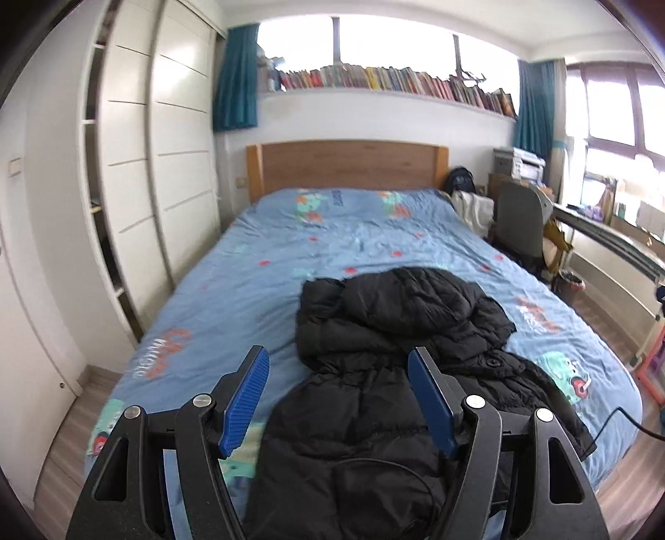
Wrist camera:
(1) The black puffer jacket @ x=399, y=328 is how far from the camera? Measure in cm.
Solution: 49.3 centimetres.
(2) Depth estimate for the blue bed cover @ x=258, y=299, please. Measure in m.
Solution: 0.756 metres.
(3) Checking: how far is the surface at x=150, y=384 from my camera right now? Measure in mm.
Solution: 451 millimetres.
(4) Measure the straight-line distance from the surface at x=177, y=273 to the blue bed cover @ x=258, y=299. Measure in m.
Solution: 0.841 metres.
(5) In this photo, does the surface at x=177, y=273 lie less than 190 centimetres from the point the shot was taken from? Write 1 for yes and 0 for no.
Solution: 1
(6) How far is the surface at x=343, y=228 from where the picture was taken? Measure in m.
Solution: 1.345 metres.
